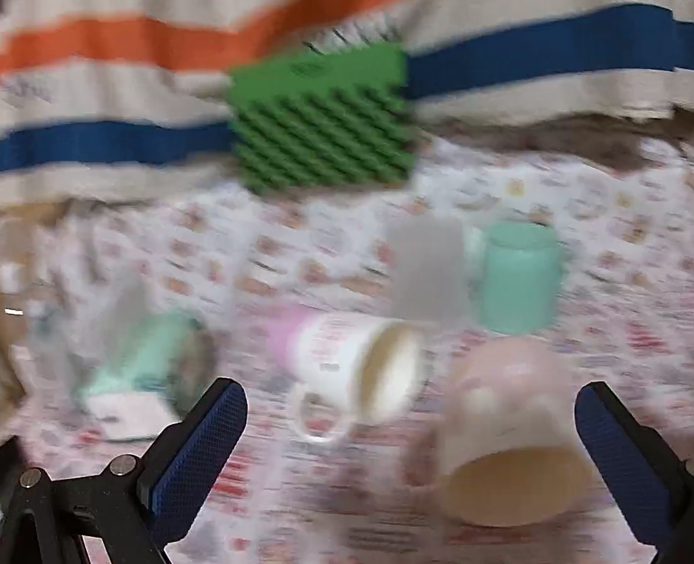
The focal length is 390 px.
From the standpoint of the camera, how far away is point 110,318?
0.282 metres

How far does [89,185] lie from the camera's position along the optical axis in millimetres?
427

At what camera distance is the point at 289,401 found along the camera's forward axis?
0.317 metres

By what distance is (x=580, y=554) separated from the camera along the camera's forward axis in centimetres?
14.9

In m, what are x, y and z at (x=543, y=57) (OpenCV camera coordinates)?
(0.193, -0.232, 0.312)

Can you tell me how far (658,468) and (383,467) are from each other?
0.212 m

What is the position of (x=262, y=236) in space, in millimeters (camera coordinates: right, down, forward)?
(-97, -51, 434)

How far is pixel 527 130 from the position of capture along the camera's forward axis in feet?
1.423

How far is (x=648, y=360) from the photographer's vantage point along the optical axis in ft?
0.885

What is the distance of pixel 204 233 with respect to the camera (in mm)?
447

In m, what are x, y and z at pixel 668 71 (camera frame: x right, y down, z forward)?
(0.281, -0.192, 0.221)

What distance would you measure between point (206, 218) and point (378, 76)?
0.255m

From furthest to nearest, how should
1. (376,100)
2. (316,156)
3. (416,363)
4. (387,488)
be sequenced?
(316,156)
(376,100)
(416,363)
(387,488)

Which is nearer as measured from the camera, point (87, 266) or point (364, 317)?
point (364, 317)

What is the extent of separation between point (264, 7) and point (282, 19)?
0.087ft

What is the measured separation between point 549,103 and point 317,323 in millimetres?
322

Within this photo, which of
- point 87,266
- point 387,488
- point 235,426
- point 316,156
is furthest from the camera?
point 87,266

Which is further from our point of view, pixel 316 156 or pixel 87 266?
pixel 87 266

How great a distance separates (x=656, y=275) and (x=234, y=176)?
0.548 meters

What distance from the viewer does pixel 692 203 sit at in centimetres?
32.1

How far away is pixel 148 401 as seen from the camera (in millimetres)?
272

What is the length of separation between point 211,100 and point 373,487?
1.439 feet

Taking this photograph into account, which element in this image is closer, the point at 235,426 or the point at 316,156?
the point at 235,426
